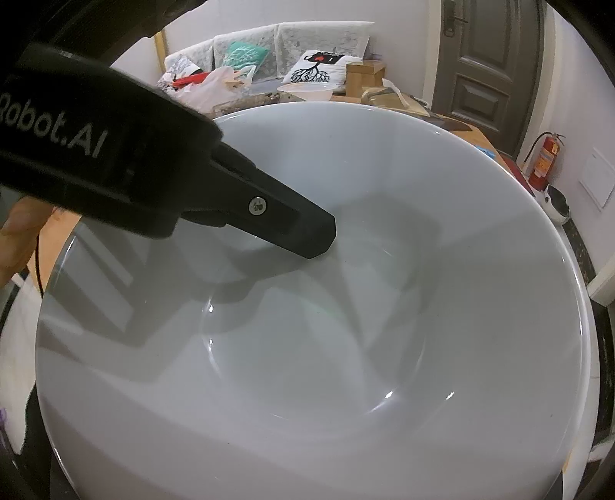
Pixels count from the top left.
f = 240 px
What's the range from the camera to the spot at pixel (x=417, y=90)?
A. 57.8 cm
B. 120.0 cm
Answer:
B
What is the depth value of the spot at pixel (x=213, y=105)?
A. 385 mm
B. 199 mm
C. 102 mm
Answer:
A
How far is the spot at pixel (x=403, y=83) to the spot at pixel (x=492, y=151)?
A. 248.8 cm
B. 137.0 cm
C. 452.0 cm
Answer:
B
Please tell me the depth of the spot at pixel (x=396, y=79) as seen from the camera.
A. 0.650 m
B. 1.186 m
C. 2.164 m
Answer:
B
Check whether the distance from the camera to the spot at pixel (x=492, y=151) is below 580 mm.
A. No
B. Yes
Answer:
B
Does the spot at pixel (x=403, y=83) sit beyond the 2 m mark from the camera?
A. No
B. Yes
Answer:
A
